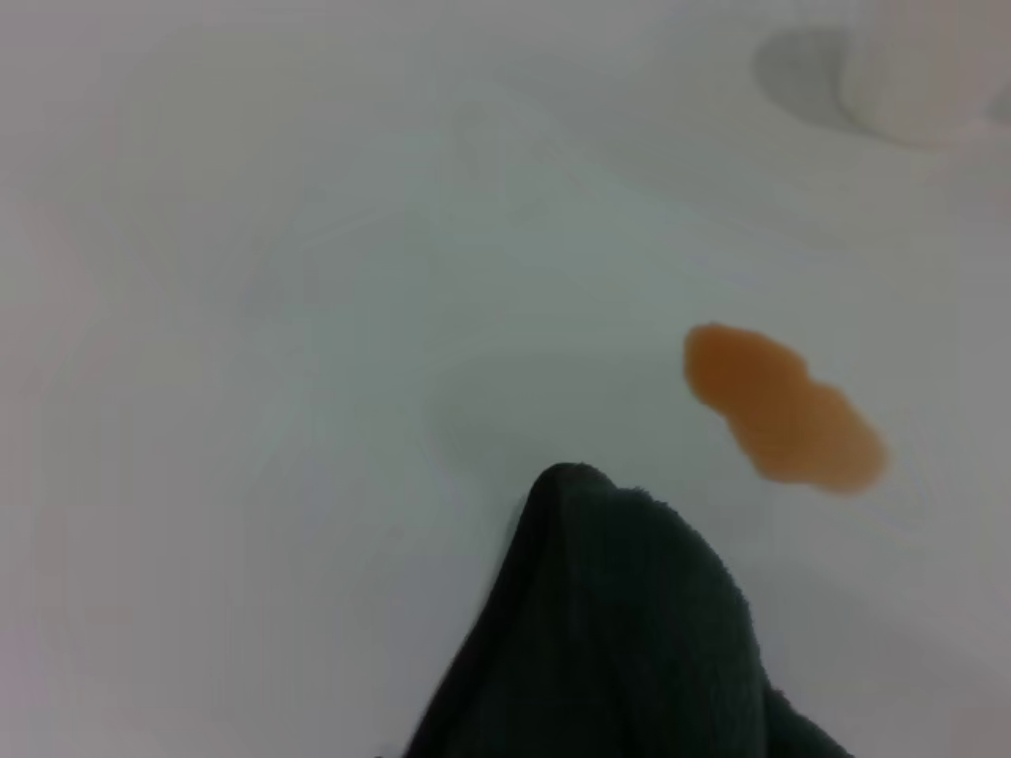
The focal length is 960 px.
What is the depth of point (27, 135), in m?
0.318
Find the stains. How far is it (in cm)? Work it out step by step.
Pixel: (785, 408)
Endpoints: (705, 326), (854, 491)
Span in the image = √((854 − 705)² + (491 − 326)²) = 222 px
Physical span ≈ 6.4 cm
Distance from the camera = focal length × physical span ÷ span in the image = 960 × 6.4 ÷ 222 = 27.7 cm
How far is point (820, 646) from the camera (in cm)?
22.5
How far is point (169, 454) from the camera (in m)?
0.245
